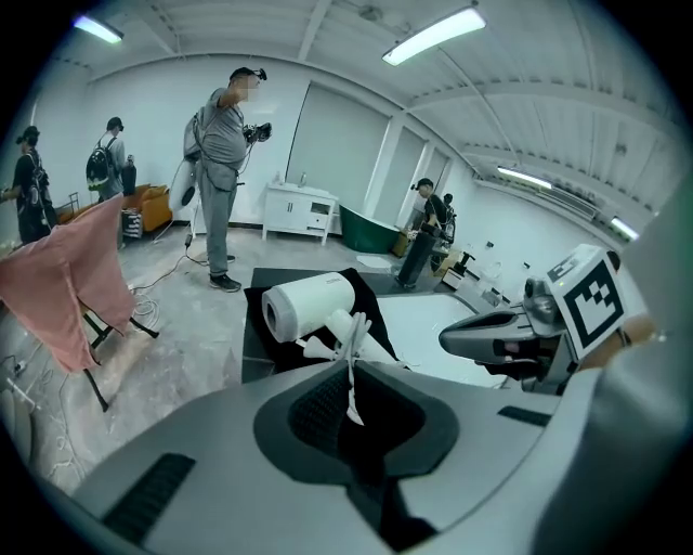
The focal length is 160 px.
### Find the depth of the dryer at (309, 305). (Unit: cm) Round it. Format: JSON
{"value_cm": 19}

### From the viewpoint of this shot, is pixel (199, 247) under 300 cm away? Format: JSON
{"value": true}

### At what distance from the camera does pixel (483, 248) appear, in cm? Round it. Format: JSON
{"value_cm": 354}

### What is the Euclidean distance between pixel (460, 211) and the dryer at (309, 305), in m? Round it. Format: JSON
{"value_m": 5.13}

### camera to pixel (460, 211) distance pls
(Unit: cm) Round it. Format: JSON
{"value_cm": 381}

